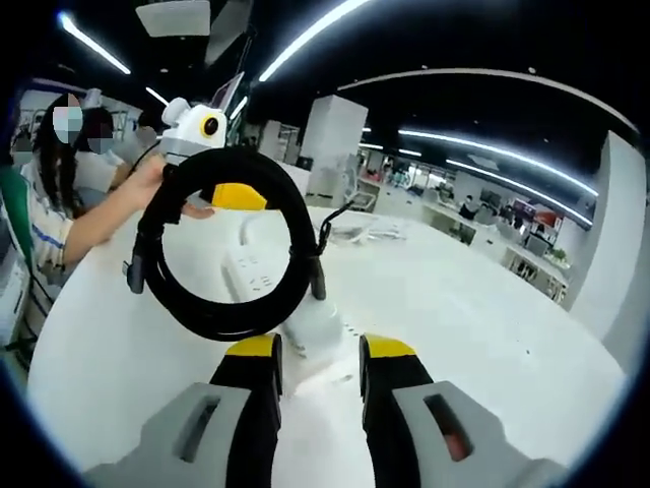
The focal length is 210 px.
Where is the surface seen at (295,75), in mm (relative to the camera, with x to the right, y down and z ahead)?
(-559, -3430, 3384)

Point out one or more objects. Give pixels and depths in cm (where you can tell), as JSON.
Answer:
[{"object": "person", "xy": [61, 203]}, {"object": "white desk", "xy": [477, 305], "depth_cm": 33.4}, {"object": "white charger brick", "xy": [323, 327], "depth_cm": 13.0}, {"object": "white power strip", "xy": [247, 269], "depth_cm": 23.8}]

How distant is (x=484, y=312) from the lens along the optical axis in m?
0.311

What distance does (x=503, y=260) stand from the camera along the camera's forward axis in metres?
1.573

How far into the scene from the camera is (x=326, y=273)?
33.0 centimetres

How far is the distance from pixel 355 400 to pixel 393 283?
0.239 m

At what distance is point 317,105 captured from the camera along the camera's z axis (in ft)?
13.759

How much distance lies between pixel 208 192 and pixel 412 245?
1.836 ft

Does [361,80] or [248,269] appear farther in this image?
[361,80]

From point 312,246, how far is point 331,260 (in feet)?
0.923

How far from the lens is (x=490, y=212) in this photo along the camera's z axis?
2.375 metres

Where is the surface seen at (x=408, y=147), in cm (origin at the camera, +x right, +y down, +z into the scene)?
(215.6, -239.3, 469.1)

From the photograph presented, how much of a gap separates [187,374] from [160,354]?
3.2 centimetres

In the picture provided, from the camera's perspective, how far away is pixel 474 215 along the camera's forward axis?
241.5 centimetres

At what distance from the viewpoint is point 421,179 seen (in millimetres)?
4459

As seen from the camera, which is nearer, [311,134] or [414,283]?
[414,283]

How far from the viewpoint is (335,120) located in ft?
13.181

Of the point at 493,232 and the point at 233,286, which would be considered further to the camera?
the point at 493,232
